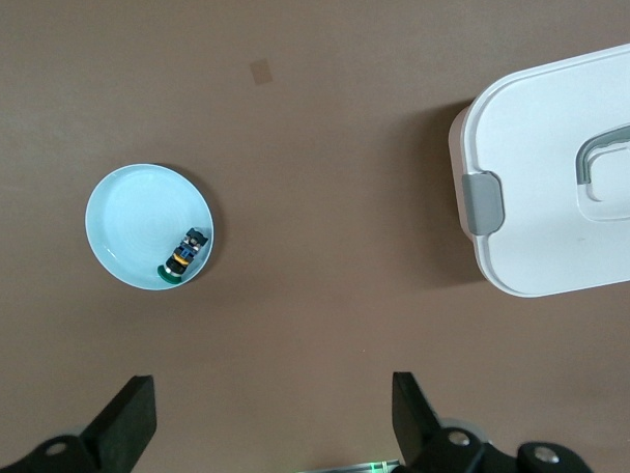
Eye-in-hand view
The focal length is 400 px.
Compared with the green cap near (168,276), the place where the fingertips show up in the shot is lower.
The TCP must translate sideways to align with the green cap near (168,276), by 18.1 cm left.
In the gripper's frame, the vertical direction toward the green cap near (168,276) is down.
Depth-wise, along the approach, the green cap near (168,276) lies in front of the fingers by 40.7 cm.
